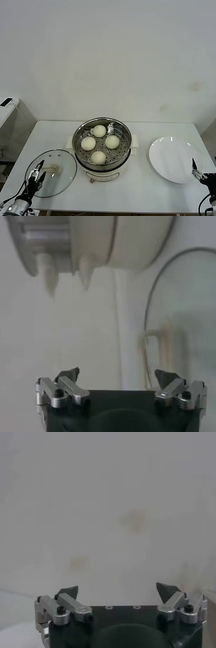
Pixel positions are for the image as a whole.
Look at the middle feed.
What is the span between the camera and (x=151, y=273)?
1.203ft

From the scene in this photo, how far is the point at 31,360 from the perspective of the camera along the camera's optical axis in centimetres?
61.9

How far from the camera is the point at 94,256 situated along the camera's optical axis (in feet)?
0.956

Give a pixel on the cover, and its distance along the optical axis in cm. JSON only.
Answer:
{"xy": [214, 334], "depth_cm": 22.0}

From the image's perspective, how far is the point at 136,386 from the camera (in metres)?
0.520

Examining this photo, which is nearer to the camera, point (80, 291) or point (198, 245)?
point (198, 245)

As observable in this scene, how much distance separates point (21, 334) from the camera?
24.24 inches

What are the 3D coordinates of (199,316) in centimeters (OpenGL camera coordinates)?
(11.6, 0.9, -24.1)

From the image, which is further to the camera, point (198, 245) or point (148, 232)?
point (148, 232)

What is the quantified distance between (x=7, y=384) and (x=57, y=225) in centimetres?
54.5

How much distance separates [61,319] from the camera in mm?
636

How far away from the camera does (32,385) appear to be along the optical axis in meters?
0.618

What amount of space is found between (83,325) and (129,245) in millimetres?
396

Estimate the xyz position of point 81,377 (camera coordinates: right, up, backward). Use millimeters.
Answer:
(-89, -176, -642)

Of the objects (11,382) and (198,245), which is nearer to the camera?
(198,245)

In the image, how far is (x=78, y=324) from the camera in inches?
25.35

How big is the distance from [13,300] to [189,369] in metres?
0.554
